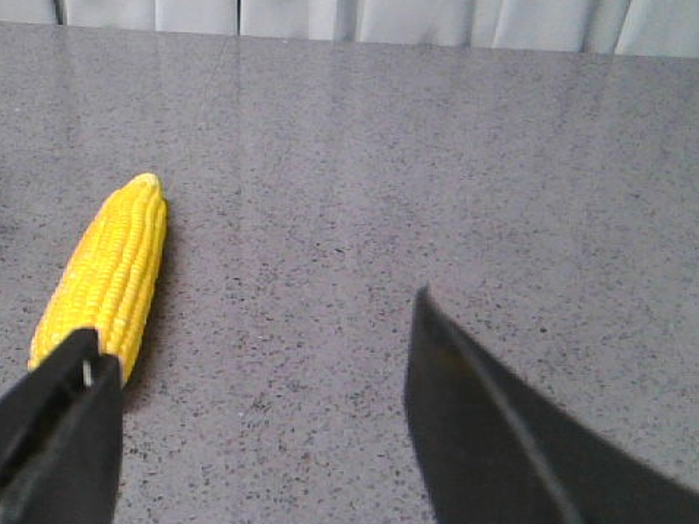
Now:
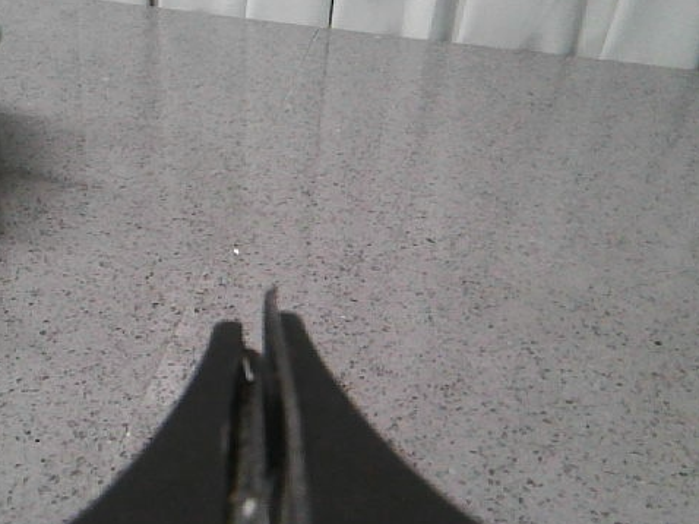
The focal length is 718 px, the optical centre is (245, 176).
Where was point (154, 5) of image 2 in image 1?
[62, 23]
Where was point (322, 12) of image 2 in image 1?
[230, 20]
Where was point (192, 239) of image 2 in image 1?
hidden
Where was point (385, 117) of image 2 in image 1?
[294, 126]
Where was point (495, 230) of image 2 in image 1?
[397, 234]
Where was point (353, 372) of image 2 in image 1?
[271, 391]
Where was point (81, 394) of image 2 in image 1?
hidden
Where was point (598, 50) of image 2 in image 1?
[491, 39]
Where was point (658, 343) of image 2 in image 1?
[543, 330]
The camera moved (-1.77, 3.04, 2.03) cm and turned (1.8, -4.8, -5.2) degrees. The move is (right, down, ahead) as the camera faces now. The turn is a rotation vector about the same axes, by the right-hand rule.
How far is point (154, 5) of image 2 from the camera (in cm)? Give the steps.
Match in image 1: (62, 23)
Lens distortion: small
With the camera's turn undone = (62, 23) rotated by (-1.8, 4.8, 5.2) degrees = (139, 36)
Parallax in y = 36 - 5 = 31 px
Pixels from centre = 36 - 176 = -140 px
Depth = (focal length · move down - pixels from centre · move ahead) / parallax = (718 · 3.04 - (-140) · 2.03) / 31 = (2182.72 - (-284.2)) / 31 = 2466.92 / 31 = 79.6 cm
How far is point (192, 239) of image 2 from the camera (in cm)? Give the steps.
Match in image 1: hidden, so can't triangulate
Estimated depth ≈ 42.9 cm
